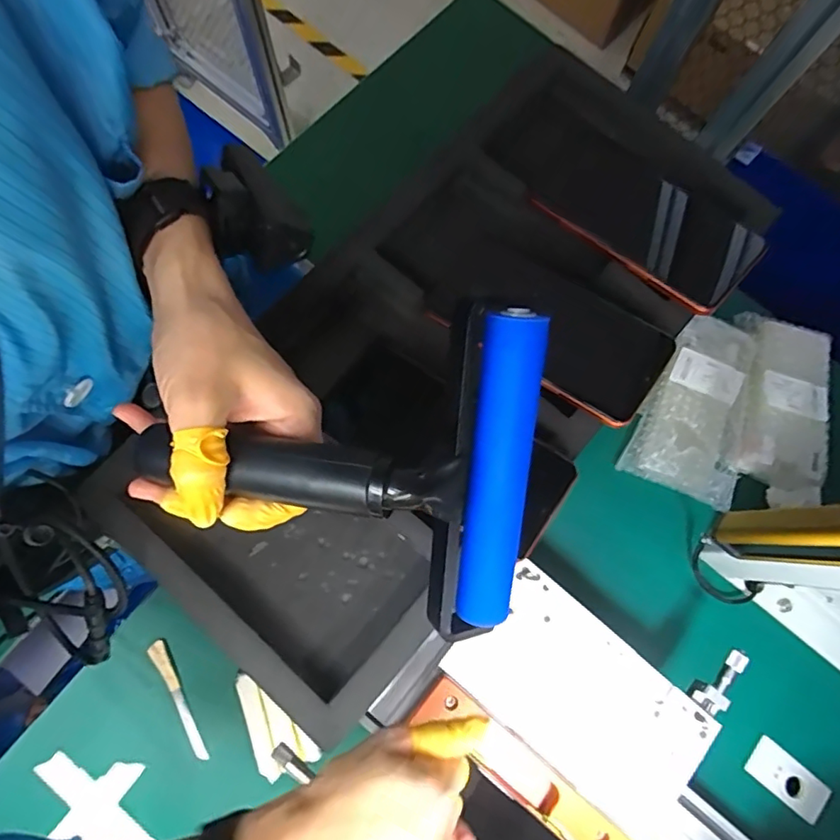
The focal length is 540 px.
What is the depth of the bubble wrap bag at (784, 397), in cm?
56.3
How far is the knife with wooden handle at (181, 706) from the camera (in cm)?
51.0
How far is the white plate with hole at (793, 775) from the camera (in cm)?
51.9
